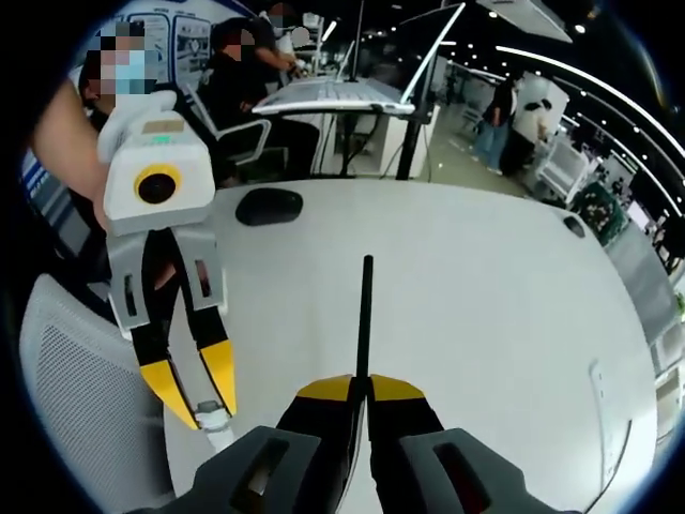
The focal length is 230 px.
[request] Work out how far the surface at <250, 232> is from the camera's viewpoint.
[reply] 28.5 cm
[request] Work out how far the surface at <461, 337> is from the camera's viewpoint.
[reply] 22.1 cm
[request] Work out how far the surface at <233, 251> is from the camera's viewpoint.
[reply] 26.3 cm
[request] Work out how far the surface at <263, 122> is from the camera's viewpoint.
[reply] 91.8 cm
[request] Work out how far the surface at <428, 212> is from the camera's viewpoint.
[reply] 35.7 cm
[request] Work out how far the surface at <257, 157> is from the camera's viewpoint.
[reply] 102.6 cm
